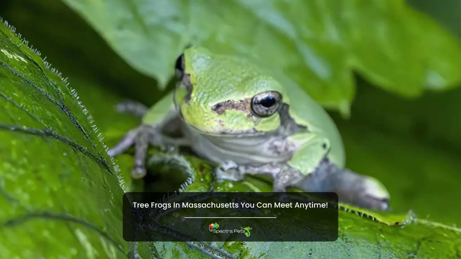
What's the camera depth reading for the tree frog located at (x=248, y=130)?
Options: 18.8 centimeters | 4.6 centimeters | 2.3 centimeters | 9.3 centimeters
-> 9.3 centimeters
What's the depth to pixel (x=133, y=89)?
Options: 24.0 centimeters | 11.4 centimeters | 50.3 centimeters | 105.4 centimeters
-> 11.4 centimeters
From the camera, how far is pixel (x=443, y=180)?
Options: 11.7 centimeters | 25.4 centimeters
-> 11.7 centimeters
